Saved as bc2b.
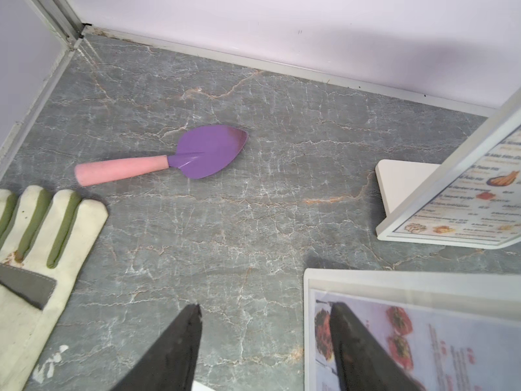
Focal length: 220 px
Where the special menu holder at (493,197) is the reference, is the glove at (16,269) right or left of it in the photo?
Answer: left
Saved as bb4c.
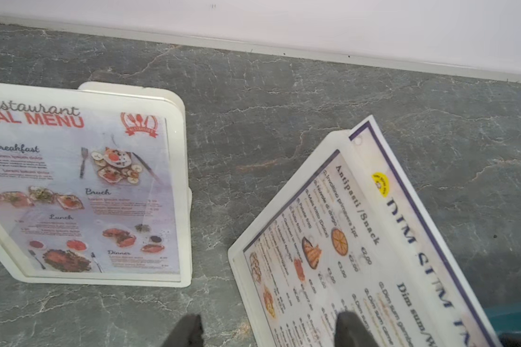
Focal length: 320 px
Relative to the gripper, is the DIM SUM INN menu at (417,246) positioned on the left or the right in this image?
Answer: right
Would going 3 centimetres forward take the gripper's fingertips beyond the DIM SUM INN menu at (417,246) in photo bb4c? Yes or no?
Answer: No.
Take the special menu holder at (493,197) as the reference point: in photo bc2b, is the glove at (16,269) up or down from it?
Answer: down
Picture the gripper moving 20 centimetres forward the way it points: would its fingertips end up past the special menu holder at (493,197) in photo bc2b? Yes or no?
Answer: Yes.
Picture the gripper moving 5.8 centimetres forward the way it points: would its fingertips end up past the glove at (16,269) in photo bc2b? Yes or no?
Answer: No.
